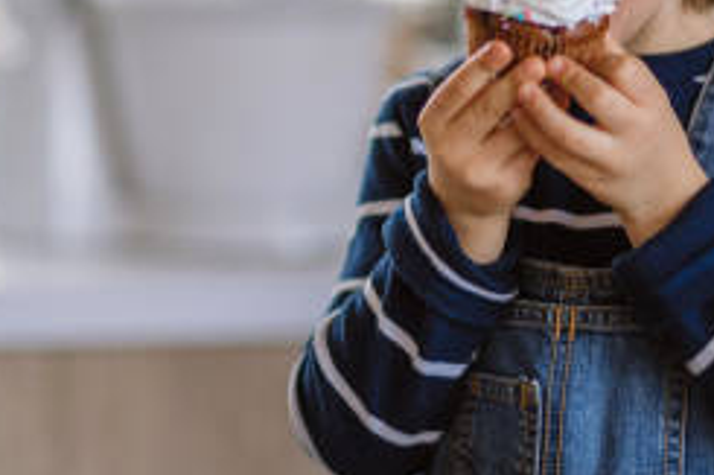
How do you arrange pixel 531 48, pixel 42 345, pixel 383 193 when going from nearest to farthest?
pixel 531 48 < pixel 383 193 < pixel 42 345

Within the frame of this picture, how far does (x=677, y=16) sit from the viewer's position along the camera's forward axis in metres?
0.84

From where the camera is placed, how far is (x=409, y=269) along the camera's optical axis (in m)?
0.79

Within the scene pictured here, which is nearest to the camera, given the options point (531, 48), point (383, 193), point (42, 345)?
point (531, 48)

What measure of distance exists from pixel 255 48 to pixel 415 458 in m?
0.80

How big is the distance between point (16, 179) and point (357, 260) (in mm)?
884

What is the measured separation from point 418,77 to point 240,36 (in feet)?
2.41

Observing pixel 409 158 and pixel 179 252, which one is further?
pixel 179 252

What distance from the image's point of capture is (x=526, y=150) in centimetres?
76

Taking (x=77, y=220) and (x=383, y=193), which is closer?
(x=383, y=193)

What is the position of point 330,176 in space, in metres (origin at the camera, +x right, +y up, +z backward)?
(-0.02, 0.05, -1.65)

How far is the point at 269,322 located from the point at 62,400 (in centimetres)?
16

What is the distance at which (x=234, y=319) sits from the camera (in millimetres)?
1533

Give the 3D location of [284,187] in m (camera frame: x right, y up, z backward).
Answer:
(-0.06, 0.04, -1.63)

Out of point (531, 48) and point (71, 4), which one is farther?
point (71, 4)

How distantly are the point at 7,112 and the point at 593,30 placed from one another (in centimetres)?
104

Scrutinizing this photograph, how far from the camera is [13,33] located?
67.5 inches

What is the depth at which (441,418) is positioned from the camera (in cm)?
83

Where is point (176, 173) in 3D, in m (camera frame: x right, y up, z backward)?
(-0.15, 0.05, -1.65)

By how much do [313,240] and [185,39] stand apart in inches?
7.5

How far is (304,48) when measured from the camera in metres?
1.61

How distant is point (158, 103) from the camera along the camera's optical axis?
1642 mm

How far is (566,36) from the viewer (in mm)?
731
